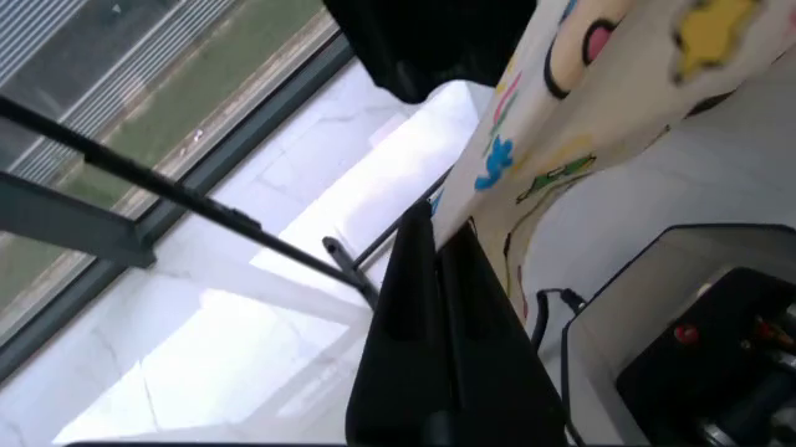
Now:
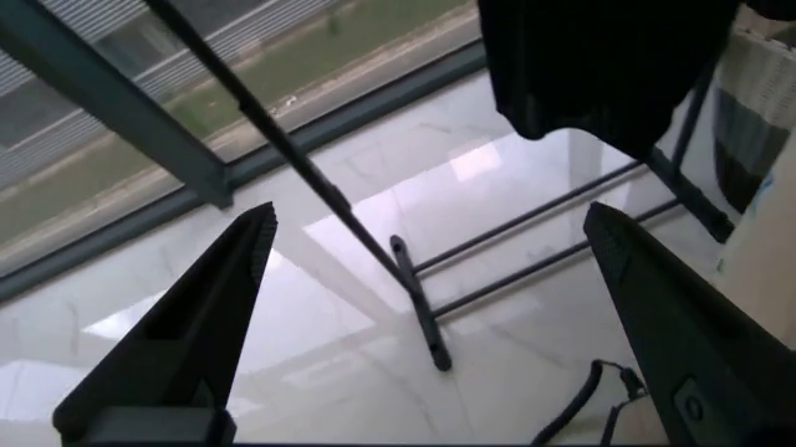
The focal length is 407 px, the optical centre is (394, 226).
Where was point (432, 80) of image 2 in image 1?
[316, 74]
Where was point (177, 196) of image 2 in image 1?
[92, 271]
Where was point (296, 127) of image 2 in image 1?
[196, 161]
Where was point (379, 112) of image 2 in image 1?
[276, 121]
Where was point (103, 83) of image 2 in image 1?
out of view
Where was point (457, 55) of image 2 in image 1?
[333, 42]
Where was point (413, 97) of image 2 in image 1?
[304, 96]
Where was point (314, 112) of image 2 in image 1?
[210, 140]
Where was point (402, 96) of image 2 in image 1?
[293, 98]
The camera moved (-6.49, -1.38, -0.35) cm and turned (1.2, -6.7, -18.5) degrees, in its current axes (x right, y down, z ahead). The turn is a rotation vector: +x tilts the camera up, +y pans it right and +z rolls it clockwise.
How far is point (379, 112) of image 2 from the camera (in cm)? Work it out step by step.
In image 1: (276, 121)
Lens distortion: small
With the camera's turn undone = (276, 121) rotated by (-1.2, 6.7, 18.5) degrees = (362, 108)
Disparity in x = 362 - 379 = -17 px
Pixels from centre = 362 - 394 = -32 px
Depth = (focal length * move right - pixels from centre * move ahead) / disparity = (407 * (-6.49) - (-32) * (-0.35)) / (-17) = (-2641.43 - 11.2) / (-17) = -2652.63 / (-17) = 156.0 cm
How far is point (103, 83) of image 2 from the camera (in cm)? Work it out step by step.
In image 1: out of view, so can't triangulate
Depth by eye: about 120.1 cm
